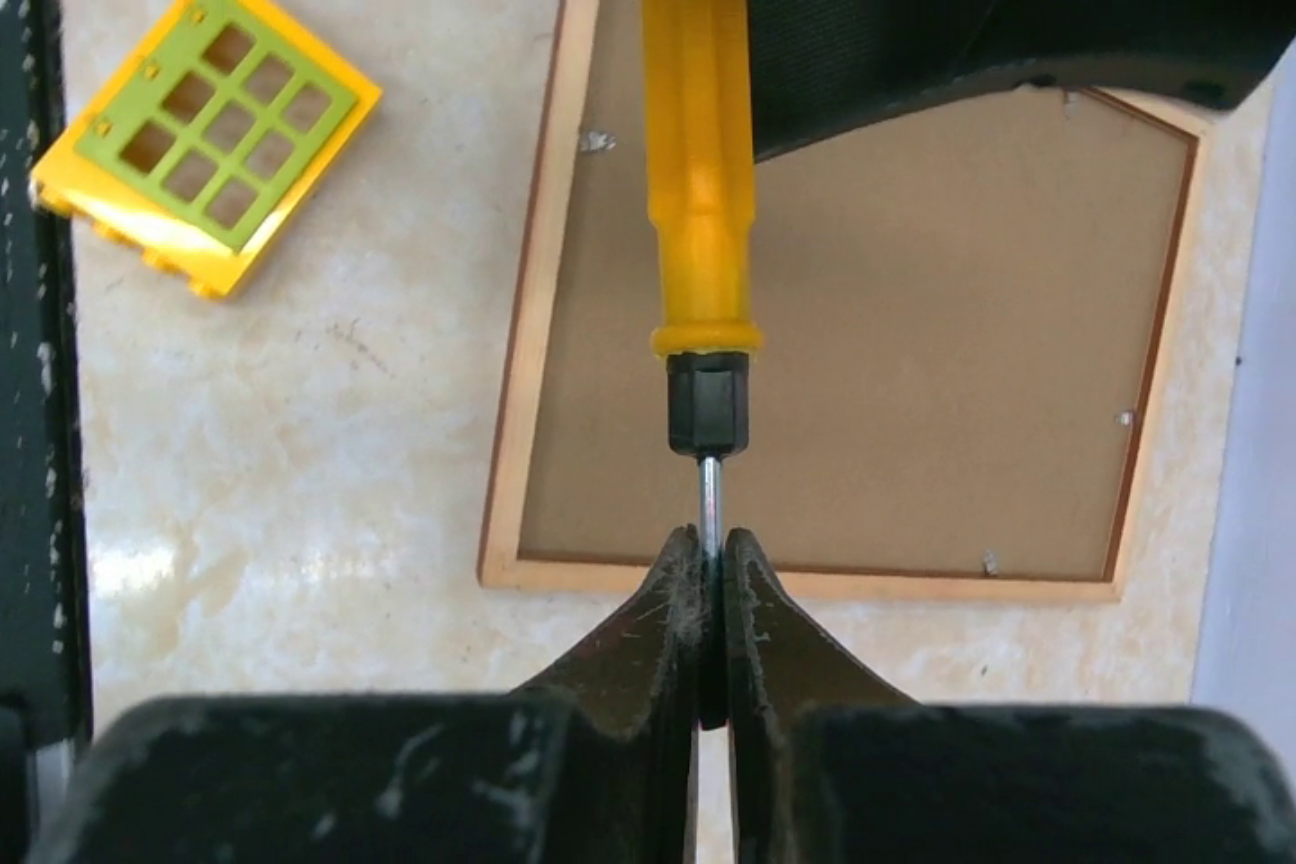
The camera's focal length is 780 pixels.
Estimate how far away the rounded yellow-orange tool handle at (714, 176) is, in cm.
12.8
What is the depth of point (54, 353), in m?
0.283
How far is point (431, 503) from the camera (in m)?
0.349
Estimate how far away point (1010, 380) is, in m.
0.482
